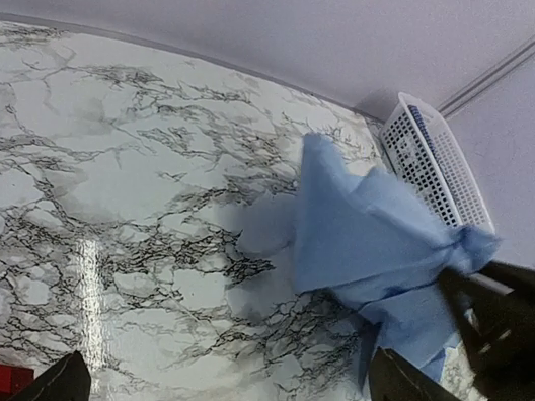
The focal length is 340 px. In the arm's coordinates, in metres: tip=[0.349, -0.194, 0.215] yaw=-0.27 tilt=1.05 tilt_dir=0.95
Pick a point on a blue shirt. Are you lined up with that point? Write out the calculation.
Blue shirt: pixel (372, 238)
Where the gripper would land, going straight down: (104, 371)
Gap right in the picture ≈ 0.154 m
Gap up in the picture ≈ 0.093 m
Picture right, in the arm's axes = (cos(yaw), sin(yaw)) = (cos(-0.27), sin(-0.27)) = (0.964, -0.267)
Picture up, in the arm's axes = (-sin(yaw), cos(yaw)) = (0.267, 0.964)
Move = gap right × picture right + gap up × picture up = 0.154 × (0.964, -0.267) + 0.093 × (0.267, 0.964) = (0.173, 0.049) m
Goal = tip + move = (0.349, -0.194) + (0.173, 0.049) = (0.522, -0.145) m
Distance to move = √(0.173² + 0.049²) = 0.180 m
Lined up (within 0.02 m)? 0.180 ≥ 0.02, so no
